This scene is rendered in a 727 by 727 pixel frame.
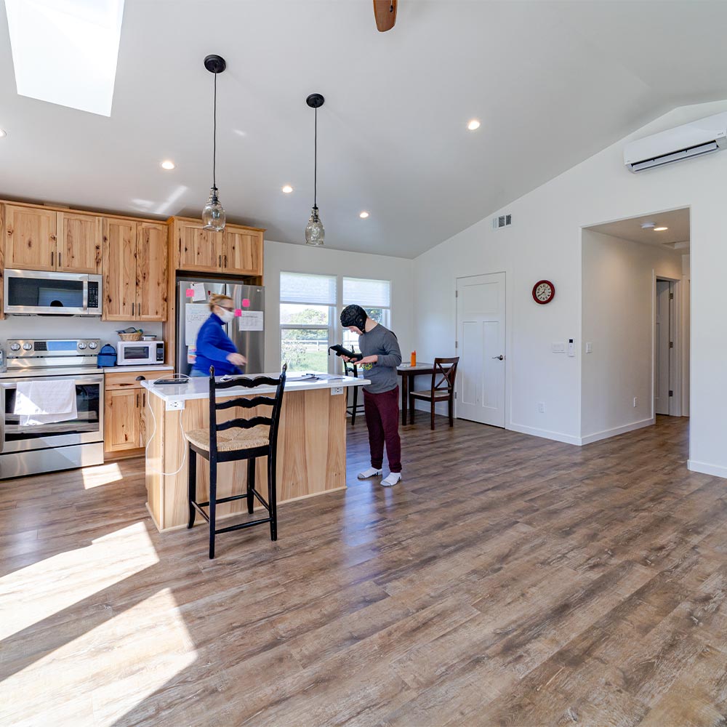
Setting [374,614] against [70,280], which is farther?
[70,280]

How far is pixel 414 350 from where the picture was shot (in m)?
7.16

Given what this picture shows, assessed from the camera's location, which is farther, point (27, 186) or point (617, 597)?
point (27, 186)

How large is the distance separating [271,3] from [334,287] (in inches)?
152

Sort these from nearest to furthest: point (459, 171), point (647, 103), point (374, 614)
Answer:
1. point (374, 614)
2. point (647, 103)
3. point (459, 171)

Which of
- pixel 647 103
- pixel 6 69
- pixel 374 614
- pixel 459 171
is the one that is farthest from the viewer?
pixel 459 171

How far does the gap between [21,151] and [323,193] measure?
2.62 m

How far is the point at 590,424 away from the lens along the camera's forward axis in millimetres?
5004

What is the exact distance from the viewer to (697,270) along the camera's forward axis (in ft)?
12.9

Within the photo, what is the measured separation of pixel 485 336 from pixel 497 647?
4.62m

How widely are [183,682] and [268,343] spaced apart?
4.45m

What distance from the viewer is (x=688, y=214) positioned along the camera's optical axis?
417cm

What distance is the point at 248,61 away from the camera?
2.94 meters

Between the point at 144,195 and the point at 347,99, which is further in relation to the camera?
the point at 144,195

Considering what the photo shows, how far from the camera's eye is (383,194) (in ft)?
16.3

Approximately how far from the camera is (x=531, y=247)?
5.30 m

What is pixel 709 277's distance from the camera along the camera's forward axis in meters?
3.88

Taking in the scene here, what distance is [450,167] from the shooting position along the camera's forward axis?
15.1ft

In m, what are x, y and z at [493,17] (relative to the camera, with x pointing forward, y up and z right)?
(2.88, 2.26, 0.85)

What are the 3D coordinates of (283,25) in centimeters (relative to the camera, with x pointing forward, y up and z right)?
(271, 208, -49)

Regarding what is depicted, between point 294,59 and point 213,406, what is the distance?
7.86ft

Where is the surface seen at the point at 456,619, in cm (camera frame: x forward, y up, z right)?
(191, -111, 41)

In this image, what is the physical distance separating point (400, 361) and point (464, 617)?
206cm
